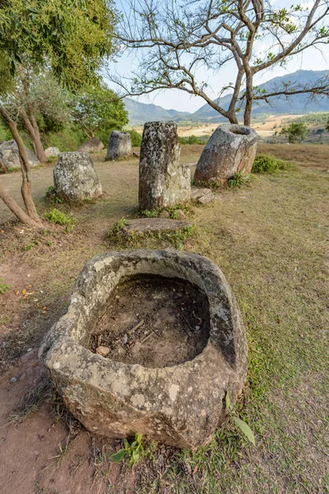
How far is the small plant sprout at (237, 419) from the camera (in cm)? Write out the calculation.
Endpoints: (225, 397), (255, 446)
Actual span ≈ 37.9 cm
Span in the image = √((255 - 225)² + (446 - 397)²) = 57 px
Focal length ≈ 240 px
Distance from the camera = focal length · actual span / span in the image = 240 · 37.9 / 57 = 159.6 cm
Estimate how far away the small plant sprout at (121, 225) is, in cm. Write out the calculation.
Endpoints: (113, 231), (127, 219)
Actual span ≈ 35.6 cm
Span in the image = √((127 - 113)² + (231 - 219)²) = 18 px
Distance from the camera = focal length · actual span / span in the image = 240 · 35.6 / 18 = 474.7 cm
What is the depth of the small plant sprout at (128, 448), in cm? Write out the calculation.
Endpoints: (139, 434), (115, 462)
Actual span ≈ 23.3 cm
Span in the image = √((139 - 115)² + (462 - 434)²) = 37 px
Distance from the camera = focal length · actual span / span in the image = 240 · 23.3 / 37 = 151.1 cm
